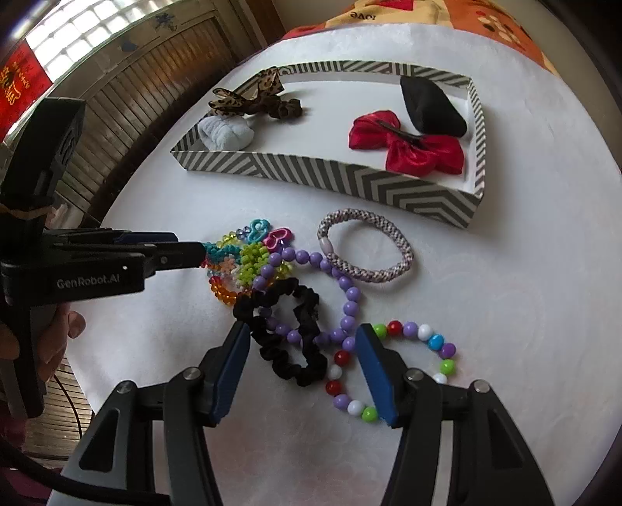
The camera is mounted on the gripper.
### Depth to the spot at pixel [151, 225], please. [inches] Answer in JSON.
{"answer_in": 9.8}

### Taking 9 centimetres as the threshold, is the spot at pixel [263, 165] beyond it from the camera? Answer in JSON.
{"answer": true}

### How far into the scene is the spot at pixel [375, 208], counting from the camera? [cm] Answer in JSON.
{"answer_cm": 16.6}

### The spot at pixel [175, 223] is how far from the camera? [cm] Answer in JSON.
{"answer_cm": 23.1}

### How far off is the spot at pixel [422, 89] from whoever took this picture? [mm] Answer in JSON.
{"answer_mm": 167}

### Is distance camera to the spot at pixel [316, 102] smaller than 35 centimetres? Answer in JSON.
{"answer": true}

